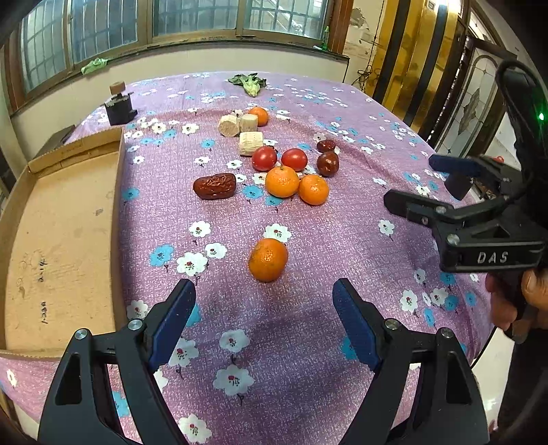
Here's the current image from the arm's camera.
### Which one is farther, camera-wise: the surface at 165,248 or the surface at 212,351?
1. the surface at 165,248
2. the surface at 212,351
1

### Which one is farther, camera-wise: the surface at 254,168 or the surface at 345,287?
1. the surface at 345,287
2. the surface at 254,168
2

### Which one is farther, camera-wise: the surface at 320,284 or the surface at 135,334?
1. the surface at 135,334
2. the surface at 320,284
2

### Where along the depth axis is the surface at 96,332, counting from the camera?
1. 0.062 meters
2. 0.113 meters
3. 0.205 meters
2

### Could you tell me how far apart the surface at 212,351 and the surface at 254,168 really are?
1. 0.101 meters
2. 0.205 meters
2

